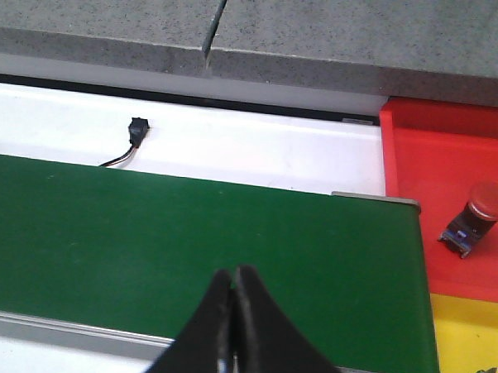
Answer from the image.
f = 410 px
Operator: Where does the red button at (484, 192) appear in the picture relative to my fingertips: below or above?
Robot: The red button at (484, 192) appears above the fingertips in the picture.
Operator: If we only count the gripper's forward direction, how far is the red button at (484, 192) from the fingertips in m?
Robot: 0.241m from the fingertips.
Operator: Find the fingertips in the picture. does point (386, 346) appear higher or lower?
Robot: In the picture, point (386, 346) appears lower than the fingertips.
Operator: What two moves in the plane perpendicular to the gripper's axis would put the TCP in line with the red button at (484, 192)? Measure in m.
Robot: It's 0.218m right and 0.058m down in the gripper's frame.
